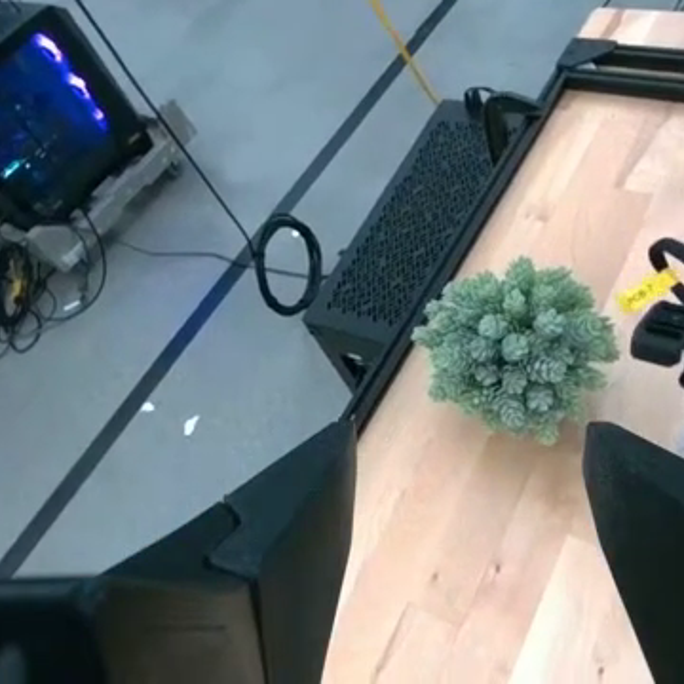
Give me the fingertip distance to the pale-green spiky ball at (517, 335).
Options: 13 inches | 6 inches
13 inches
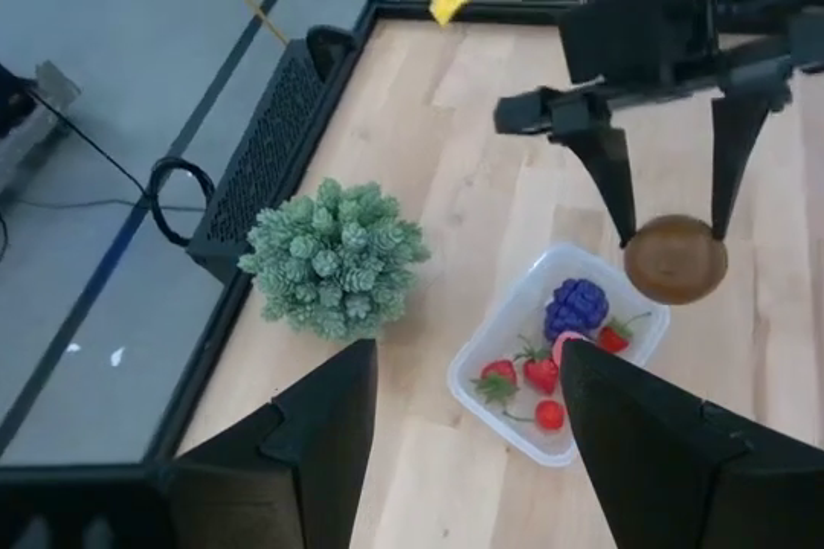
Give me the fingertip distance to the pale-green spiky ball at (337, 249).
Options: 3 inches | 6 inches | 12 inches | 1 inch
12 inches
